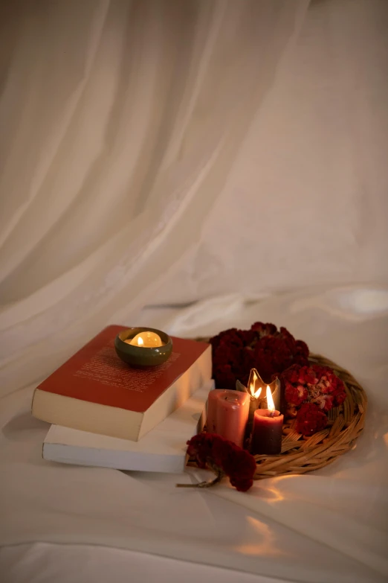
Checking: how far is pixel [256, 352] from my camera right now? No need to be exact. 42 inches
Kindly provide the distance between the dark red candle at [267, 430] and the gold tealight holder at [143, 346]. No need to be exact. 7 inches
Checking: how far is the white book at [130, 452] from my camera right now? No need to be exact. 36 inches
